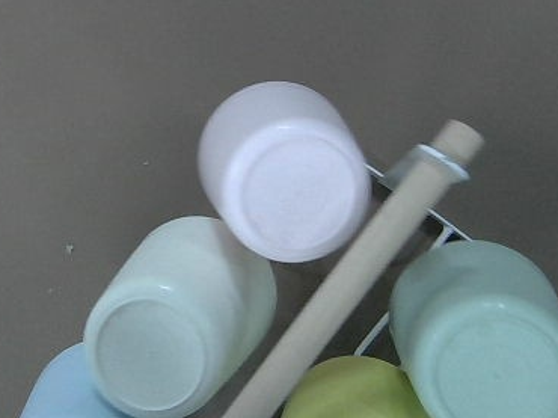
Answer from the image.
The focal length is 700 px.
### Estimate the distance from the camera to pixel (136, 58). Roughly is fine. Say it as you would aloud.
forty-five centimetres

### Estimate the distance from the camera to pixel (252, 47). Roughly is fine. Say it as you would aloud.
forty-five centimetres

### Estimate the distance from the camera to pixel (331, 148). Roughly is fine. Say it as you would aloud.
twenty-six centimetres

### Estimate the distance from the camera to pixel (507, 307). Roughly is fine. Say it as you would aloud.
twenty-seven centimetres

### Estimate the distance from the camera to pixel (153, 15). Roughly is fine. Say it as you would aloud.
forty-five centimetres

### Estimate the distance from the camera to pixel (472, 382). Roughly is fine. Say it as you would aloud.
twenty-seven centimetres

